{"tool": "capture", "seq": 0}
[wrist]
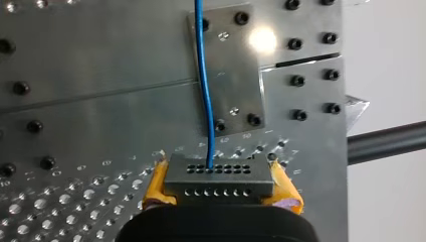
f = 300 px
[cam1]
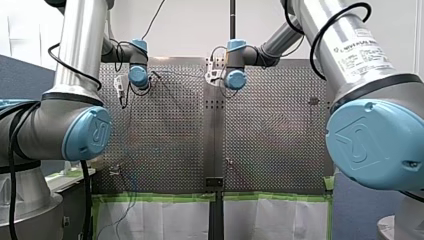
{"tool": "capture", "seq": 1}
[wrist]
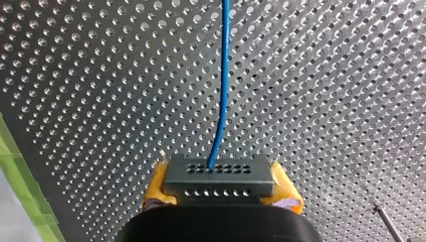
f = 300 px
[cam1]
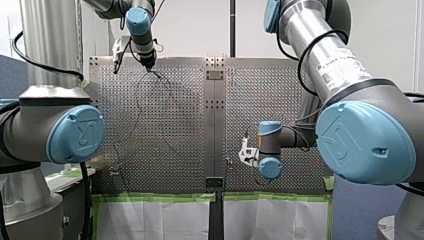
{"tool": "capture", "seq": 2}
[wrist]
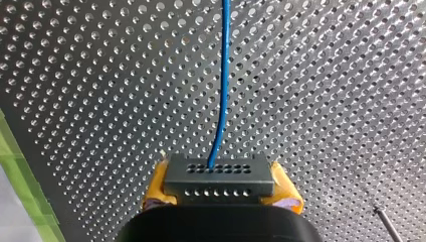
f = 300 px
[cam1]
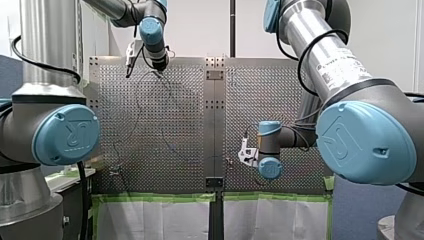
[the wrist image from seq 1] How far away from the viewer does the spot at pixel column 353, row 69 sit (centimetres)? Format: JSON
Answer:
{"result_cm": 38.2}
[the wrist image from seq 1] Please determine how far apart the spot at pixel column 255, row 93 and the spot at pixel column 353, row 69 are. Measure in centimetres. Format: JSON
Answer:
{"result_cm": 12.5}
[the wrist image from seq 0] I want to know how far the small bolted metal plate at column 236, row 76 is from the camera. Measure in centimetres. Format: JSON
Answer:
{"result_cm": 24.3}
